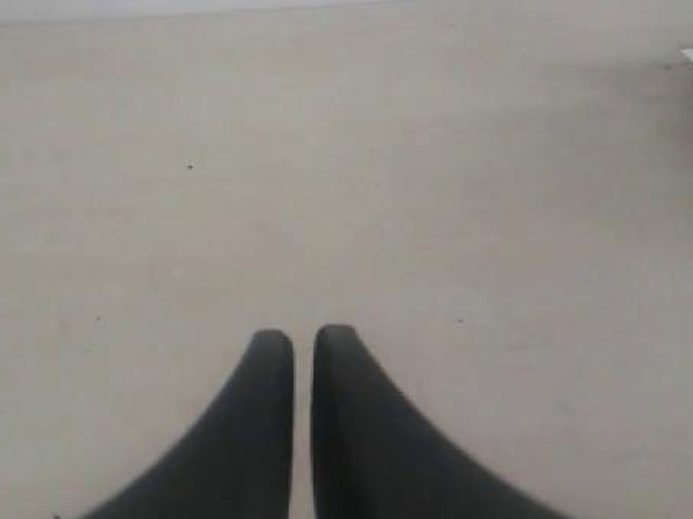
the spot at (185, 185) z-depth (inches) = 17.5
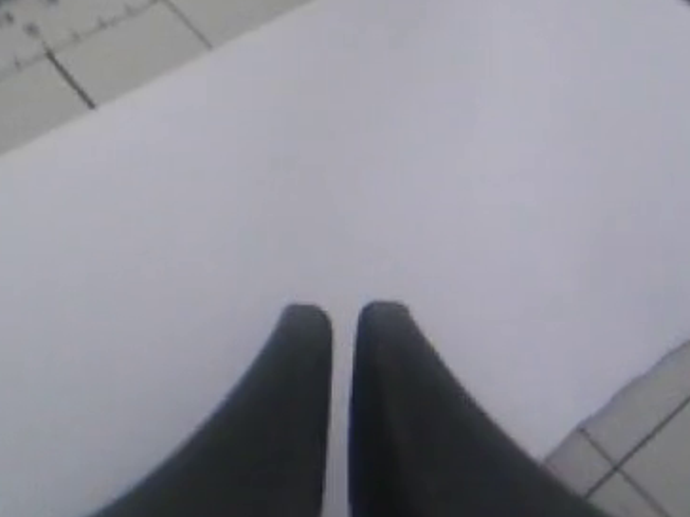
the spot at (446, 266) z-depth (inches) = 6.6
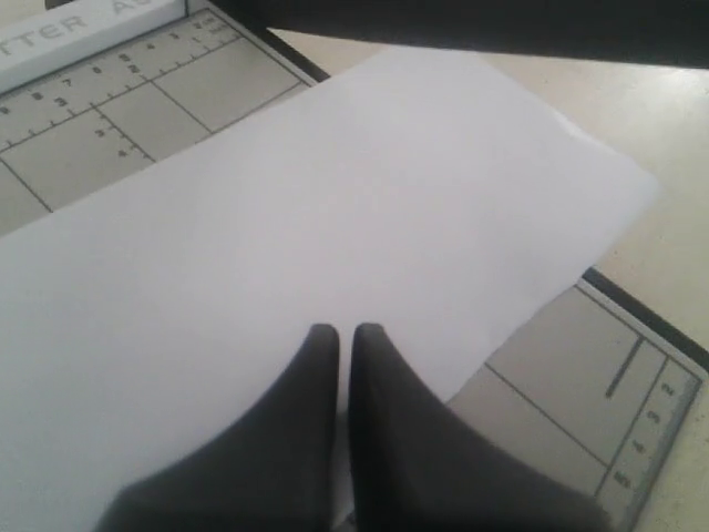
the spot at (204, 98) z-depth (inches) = 6.8
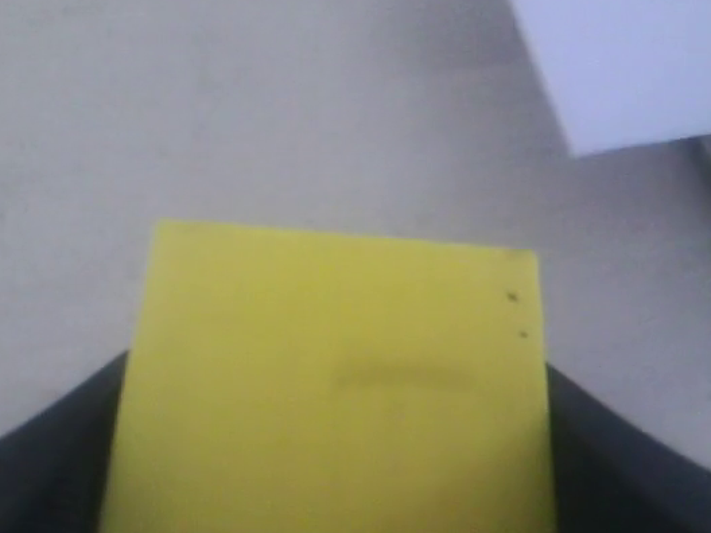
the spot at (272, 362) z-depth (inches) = 3.8
